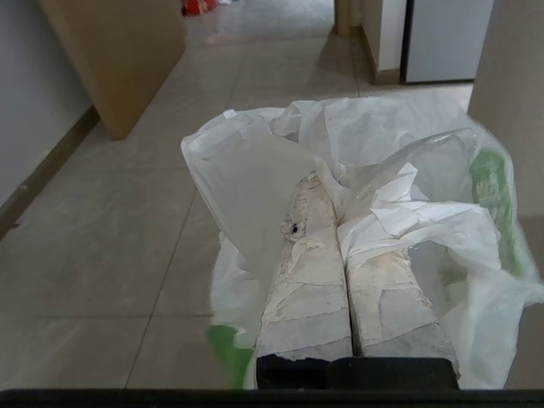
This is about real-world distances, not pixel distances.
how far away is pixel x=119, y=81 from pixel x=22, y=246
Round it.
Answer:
75 cm
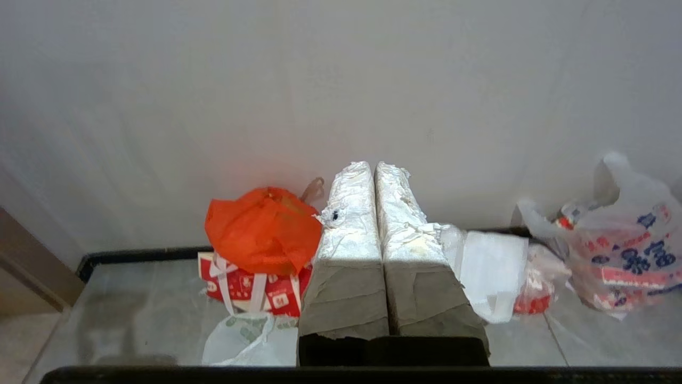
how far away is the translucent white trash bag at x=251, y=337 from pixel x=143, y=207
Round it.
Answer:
45 cm
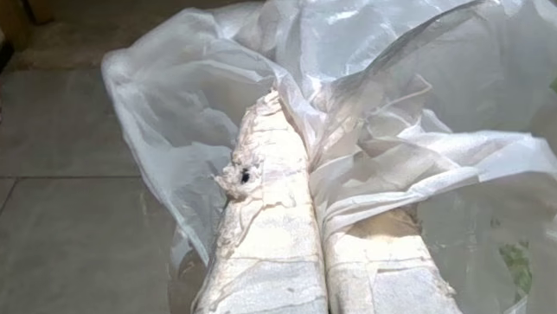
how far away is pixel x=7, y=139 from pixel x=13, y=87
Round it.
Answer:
19 cm
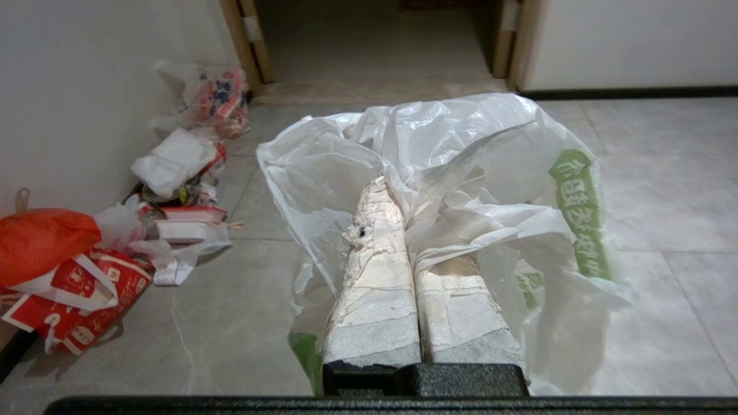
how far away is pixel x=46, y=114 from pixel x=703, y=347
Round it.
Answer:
163 cm
